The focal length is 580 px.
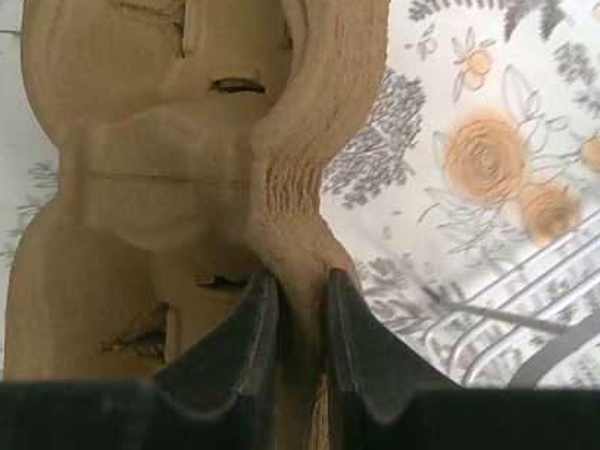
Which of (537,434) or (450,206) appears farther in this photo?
(450,206)

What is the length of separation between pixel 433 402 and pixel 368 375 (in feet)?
0.157

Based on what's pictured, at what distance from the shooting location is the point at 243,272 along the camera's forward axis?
0.157 meters

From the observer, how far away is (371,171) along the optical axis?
0.246 metres

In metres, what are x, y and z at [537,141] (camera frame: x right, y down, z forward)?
(0.108, -0.038, 0.259)

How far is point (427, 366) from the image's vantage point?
0.086m

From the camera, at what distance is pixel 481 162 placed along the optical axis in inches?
10.02

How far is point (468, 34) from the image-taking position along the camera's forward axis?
0.250 metres

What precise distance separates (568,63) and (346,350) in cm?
22.4

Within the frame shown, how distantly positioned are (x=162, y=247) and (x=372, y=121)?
0.124 m

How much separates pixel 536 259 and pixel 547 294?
19 millimetres

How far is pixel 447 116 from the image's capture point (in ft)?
0.822

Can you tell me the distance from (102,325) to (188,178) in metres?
0.051

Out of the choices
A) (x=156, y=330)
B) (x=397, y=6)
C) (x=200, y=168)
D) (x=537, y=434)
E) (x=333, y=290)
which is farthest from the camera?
(x=397, y=6)

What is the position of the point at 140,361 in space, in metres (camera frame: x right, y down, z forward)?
(-0.047, 0.040, 0.171)

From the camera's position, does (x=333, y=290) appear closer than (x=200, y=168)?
Yes

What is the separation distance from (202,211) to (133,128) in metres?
0.029

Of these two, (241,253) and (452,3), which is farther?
(452,3)

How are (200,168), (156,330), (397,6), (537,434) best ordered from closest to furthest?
(537,434) < (200,168) < (156,330) < (397,6)

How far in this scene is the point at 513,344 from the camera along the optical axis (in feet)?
0.863

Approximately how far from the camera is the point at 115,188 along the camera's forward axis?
154 mm

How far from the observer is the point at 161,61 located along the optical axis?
189mm

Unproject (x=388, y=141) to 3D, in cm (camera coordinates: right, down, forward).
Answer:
(3.8, -3.6, 24.7)
